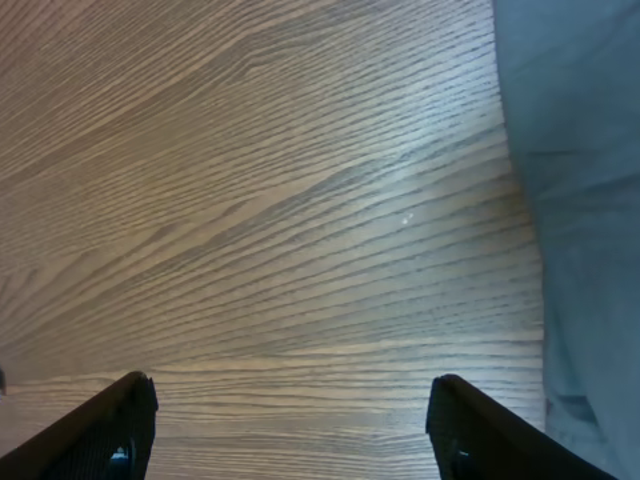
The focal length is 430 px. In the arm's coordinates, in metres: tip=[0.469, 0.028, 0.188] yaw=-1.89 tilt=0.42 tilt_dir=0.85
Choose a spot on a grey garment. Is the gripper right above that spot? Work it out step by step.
Grey garment: at (628, 200)
Spot straight below the gripper: (413, 218)
Gap right in the picture ≈ 0.102 m
Gap up in the picture ≈ 0.022 m
Picture right, in the arm's axes = (cos(yaw), sin(yaw)) = (cos(-1.89), sin(-1.89)) = (-0.314, -0.949)
Picture up, in the arm's axes = (-sin(yaw), cos(yaw)) = (0.949, -0.314)
Move = gap right × picture right + gap up × picture up = 0.102 × (-0.314, -0.949) + 0.022 × (0.949, -0.314) = (-0.011, -0.104) m
New position = tip + move = (0.469, 0.028) + (-0.011, -0.104) = (0.458, -0.076) m
Distance to move = √((-0.011)² + (-0.104)²) = 0.105 m
Lined up (within 0.02 m)? 0.105 ≥ 0.02, so no
